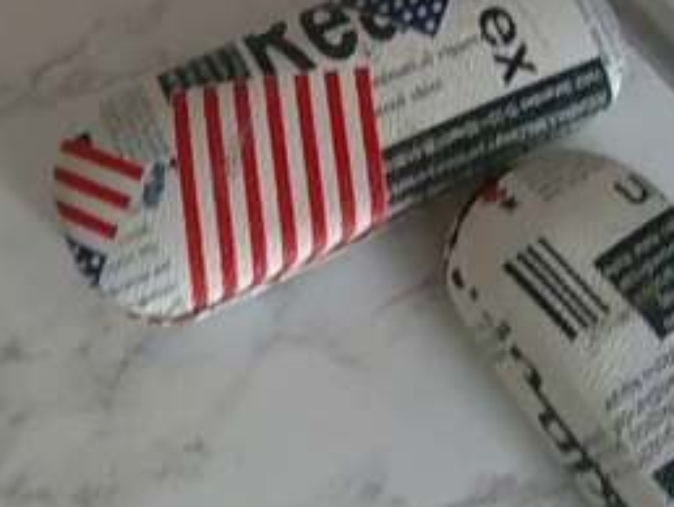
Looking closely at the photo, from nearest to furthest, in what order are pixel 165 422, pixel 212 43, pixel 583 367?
pixel 583 367, pixel 165 422, pixel 212 43

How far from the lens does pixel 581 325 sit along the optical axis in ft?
0.830

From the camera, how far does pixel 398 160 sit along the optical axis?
0.265 metres

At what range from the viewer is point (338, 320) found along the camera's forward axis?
28.3 cm

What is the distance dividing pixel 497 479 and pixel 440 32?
0.115 meters

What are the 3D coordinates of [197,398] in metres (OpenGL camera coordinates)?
(-0.037, -0.037, -0.273)

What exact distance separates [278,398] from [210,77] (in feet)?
0.281

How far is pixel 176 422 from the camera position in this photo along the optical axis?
271 mm

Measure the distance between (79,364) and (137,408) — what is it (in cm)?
1.9

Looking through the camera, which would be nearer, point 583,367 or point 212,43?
point 583,367

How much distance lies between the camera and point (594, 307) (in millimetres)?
254

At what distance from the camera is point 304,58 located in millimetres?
261

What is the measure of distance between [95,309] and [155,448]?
0.040m

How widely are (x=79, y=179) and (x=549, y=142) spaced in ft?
0.439

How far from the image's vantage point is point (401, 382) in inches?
11.03

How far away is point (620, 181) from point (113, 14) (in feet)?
0.502

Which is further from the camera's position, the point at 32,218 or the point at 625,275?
the point at 32,218

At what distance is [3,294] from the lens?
0.906ft

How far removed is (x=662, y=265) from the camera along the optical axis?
0.857 feet

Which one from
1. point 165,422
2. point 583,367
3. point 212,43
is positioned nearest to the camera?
point 583,367

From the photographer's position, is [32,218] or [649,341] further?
[32,218]

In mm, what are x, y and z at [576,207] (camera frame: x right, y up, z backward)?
(59, 12, -266)

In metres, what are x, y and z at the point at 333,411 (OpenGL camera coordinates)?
(-0.002, -0.040, -0.276)
